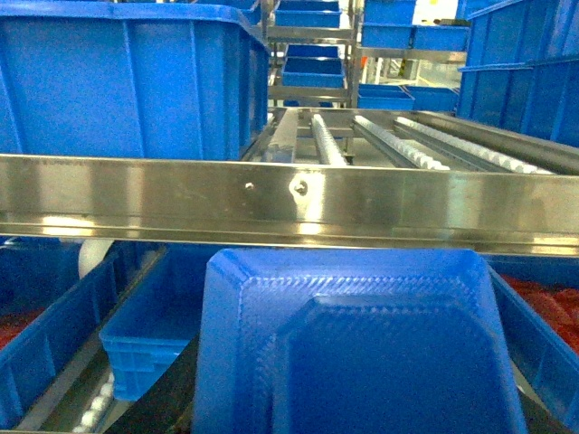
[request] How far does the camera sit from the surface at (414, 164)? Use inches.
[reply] The estimated depth of the surface at (414, 164) from the camera is 24.4in.
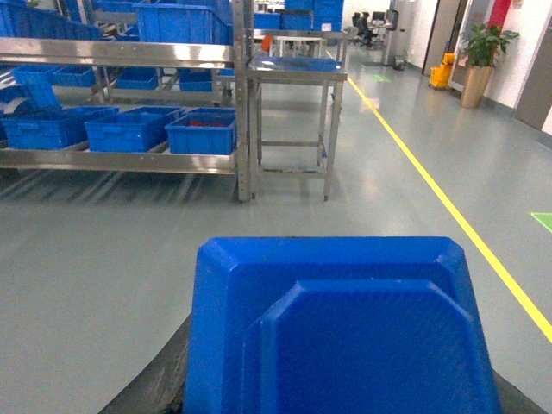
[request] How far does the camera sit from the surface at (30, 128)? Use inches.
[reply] The estimated depth of the surface at (30, 128) from the camera is 75.2in.
